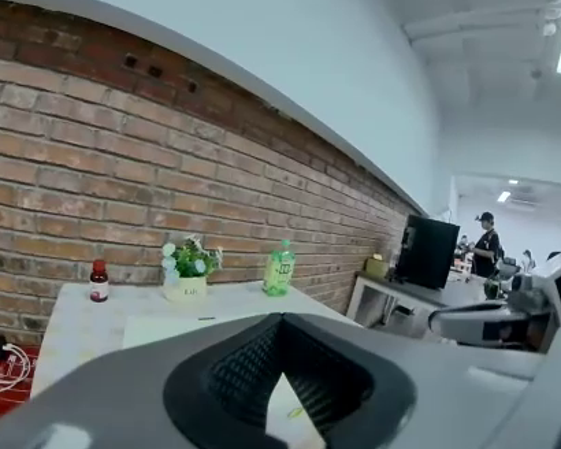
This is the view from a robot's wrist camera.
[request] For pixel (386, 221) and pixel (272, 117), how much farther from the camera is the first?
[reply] Approximately 97.1 centimeters.
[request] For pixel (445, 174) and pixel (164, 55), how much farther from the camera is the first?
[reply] Approximately 207.7 centimeters.
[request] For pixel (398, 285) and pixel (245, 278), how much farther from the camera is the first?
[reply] Approximately 46.3 centimeters.
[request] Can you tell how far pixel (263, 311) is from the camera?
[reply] Approximately 61.8 centimeters.
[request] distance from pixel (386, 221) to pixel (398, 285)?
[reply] Approximately 64.7 centimeters.
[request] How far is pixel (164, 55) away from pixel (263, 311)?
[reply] Approximately 82.7 centimeters.
